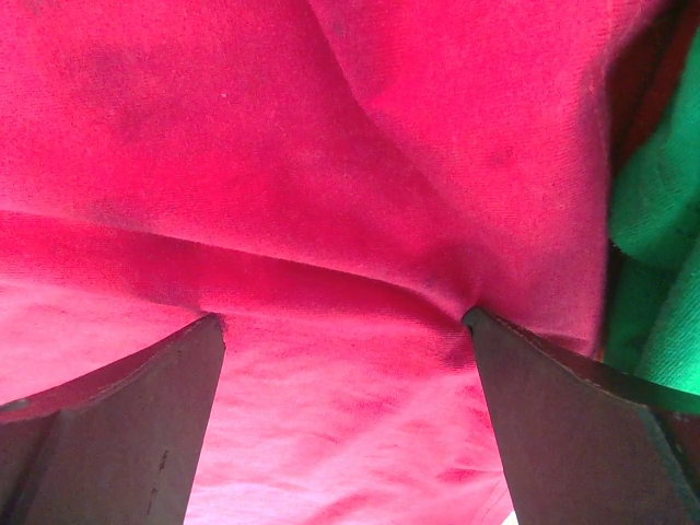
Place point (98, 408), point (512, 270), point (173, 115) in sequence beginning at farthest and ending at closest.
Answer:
1. point (512, 270)
2. point (173, 115)
3. point (98, 408)

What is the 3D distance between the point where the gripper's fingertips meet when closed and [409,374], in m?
0.033

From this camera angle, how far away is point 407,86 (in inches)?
3.72

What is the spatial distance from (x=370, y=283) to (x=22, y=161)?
9.6 cm

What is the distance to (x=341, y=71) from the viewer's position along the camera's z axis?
9.5 centimetres

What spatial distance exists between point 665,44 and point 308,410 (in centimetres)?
16.2

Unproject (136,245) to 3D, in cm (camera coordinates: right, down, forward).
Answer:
(-6.4, -0.7, 12.6)

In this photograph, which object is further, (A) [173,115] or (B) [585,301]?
(B) [585,301]

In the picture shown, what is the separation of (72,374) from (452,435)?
156 mm

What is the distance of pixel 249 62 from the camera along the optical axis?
93mm

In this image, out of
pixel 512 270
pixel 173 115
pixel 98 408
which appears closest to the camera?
pixel 98 408

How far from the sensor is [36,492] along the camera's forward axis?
0.062m

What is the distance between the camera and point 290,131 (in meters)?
0.104

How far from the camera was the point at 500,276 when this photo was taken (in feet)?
0.423

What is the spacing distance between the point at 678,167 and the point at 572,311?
0.063 m

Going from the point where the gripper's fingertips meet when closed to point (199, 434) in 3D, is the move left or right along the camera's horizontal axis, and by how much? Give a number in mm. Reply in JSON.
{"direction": "left", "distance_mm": 43}

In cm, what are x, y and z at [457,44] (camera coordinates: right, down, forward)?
(2.2, -4.6, 8.7)

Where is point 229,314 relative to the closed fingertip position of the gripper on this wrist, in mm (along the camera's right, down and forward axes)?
(-39, -2, -9)

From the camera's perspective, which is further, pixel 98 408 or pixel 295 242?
pixel 295 242

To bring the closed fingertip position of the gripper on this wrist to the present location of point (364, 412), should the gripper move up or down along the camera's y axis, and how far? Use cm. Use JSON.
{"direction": "down", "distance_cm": 4.3}

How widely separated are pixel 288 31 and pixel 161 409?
8.9 cm

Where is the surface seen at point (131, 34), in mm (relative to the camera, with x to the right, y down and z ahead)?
(-45, -48, 87)

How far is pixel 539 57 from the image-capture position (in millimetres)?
87

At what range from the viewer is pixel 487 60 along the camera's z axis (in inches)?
3.51

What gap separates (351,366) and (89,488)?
0.322 ft

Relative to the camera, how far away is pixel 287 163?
0.110 m

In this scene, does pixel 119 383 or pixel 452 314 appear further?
pixel 452 314
